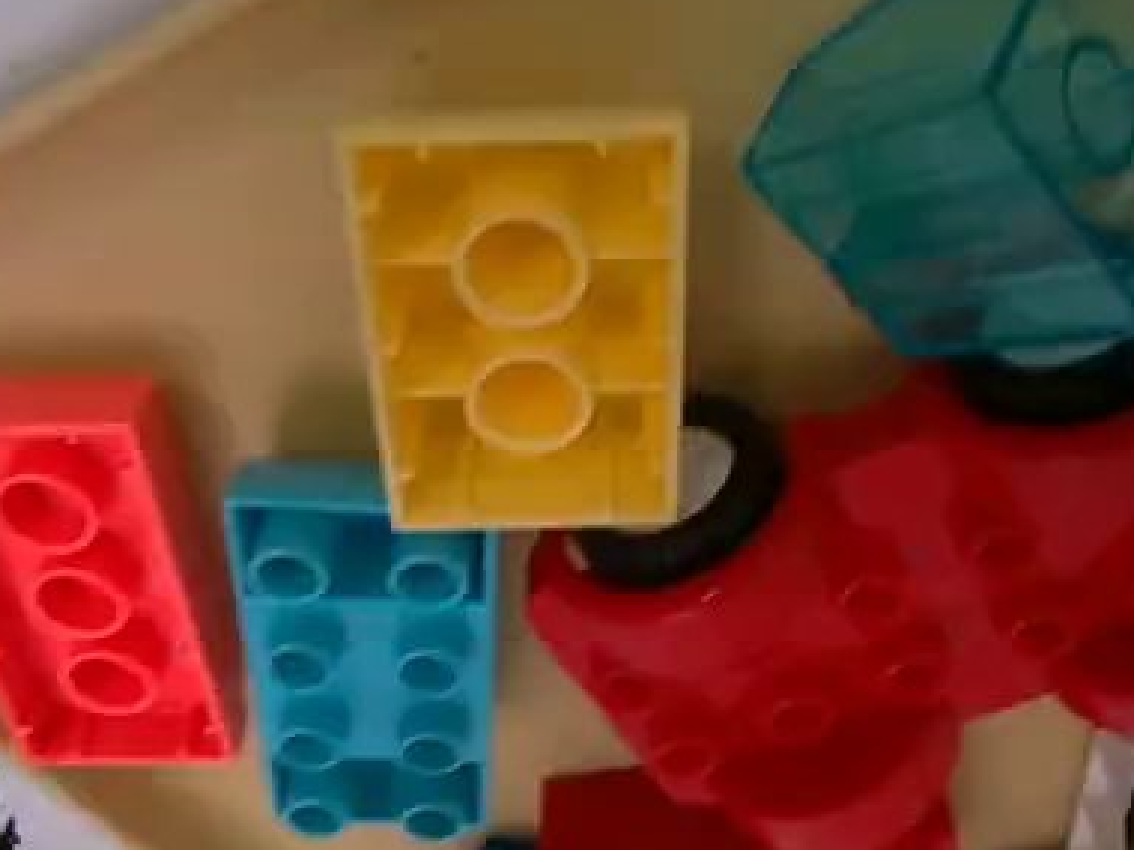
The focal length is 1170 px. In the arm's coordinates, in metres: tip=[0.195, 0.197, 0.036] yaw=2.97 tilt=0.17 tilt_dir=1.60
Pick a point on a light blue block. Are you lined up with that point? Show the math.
Light blue block: pixel (371, 657)
Spot straight below the gripper: (550, 457)
Error right in the image ~ -0.023 m
Error up in the image ~ -0.035 m
Image right, in the arm's axes = (cos(yaw), sin(yaw)) = (cos(2.97), sin(2.97)) = (-0.985, 0.171)
Image up, in the arm's axes = (-sin(yaw), cos(yaw)) = (-0.171, -0.985)
Move = error right * image right + error up * image up = -0.023 * (-0.985, 0.171) + (-0.035) * (-0.171, -0.985) = (0.029, 0.031) m
Goal = tip + move = (0.195, 0.197) + (0.029, 0.031) = (0.224, 0.228) m
Length of the move = sqrt(0.029**2 + 0.031**2) = 0.042 m
Lined up (within 0.02 m)? 0.042 >= 0.02, so no
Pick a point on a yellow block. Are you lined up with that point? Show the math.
Yellow block: pixel (640, 326)
Spot straight below the gripper: (550, 457)
Error right in the image ~ 0.011 m
Error up in the image ~ 0.015 m
Image right, in the arm's axes = (cos(yaw), sin(yaw)) = (cos(2.97), sin(2.97)) = (-0.985, 0.171)
Image up, in the arm's axes = (-sin(yaw), cos(yaw)) = (-0.171, -0.985)
Move = error right * image right + error up * image up = 0.011 * (-0.985, 0.171) + 0.015 * (-0.171, -0.985) = (-0.013, -0.013) m
Goal = tip + move = (0.195, 0.197) + (-0.013, -0.013) = (0.182, 0.184) m
Length of the move = sqrt((-0.013)**2 + (-0.013)**2) = 0.018 m
Lined up (within 0.02 m)? 0.018 < 0.02, so yes
